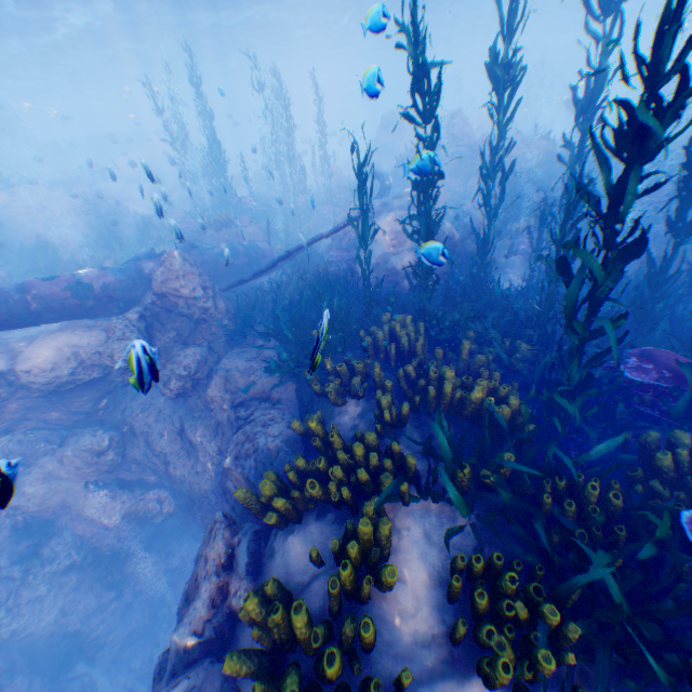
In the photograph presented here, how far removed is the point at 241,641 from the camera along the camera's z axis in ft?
13.1

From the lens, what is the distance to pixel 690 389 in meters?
4.46

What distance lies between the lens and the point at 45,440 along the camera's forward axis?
988 cm

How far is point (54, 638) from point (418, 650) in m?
13.1

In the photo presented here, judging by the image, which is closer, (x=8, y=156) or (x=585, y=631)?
(x=585, y=631)

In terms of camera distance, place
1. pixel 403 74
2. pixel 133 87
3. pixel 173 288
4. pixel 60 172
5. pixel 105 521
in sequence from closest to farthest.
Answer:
pixel 173 288 → pixel 105 521 → pixel 60 172 → pixel 133 87 → pixel 403 74

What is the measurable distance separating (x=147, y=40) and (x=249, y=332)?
3689 centimetres

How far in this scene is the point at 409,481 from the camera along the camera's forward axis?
13.9 feet

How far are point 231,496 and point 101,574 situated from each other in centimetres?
821

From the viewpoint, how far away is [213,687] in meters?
3.42

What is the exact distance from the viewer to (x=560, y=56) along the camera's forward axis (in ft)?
259

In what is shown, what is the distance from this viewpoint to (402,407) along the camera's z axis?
477cm

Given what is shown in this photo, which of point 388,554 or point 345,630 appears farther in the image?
point 388,554

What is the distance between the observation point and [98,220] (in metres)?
21.2

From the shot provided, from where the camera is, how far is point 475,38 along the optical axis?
154 ft

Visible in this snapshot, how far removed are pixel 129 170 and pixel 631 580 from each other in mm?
47495

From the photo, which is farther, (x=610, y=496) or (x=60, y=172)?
(x=60, y=172)

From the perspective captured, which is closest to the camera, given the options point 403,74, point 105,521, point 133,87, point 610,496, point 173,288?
point 610,496

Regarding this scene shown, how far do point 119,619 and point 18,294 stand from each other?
1062 cm

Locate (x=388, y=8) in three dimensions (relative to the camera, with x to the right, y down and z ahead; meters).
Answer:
(3.70, -29.27, 29.97)

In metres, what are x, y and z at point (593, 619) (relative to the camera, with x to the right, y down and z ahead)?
(2.01, 2.22, 2.81)

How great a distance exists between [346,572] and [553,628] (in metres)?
1.80

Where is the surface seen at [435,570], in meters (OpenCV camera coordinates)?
(0.93, 2.33, 3.60)
